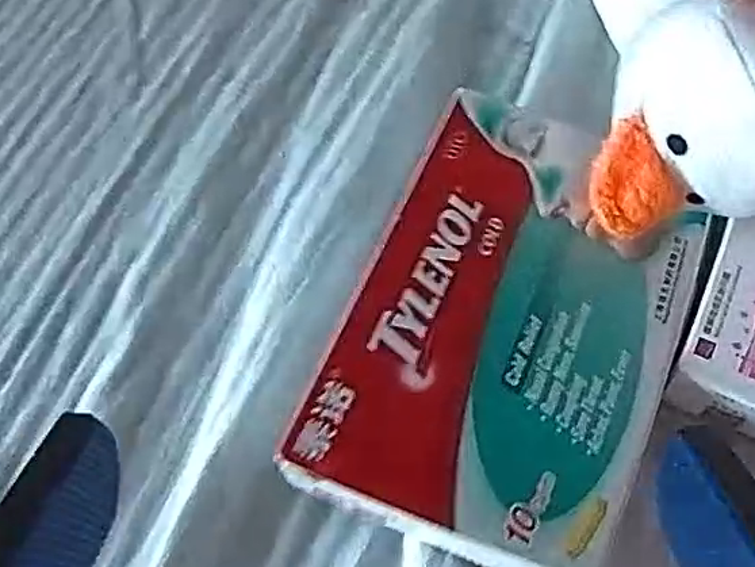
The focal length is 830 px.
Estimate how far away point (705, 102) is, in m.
0.16
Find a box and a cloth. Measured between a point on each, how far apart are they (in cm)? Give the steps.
Box: at (485, 394), depth ≈ 16.6 cm
Cloth: at (94, 138), depth ≈ 24.0 cm
Difference in the image plane ≈ 12.2 cm
Depth difference = 24.0 - 16.6 = 7.4 cm
Straight-line distance = √(difference in the image plane² + depth difference²) = √(12.2² + 7.4²) = 14.3 cm
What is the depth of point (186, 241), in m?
0.22
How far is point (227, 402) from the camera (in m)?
0.20
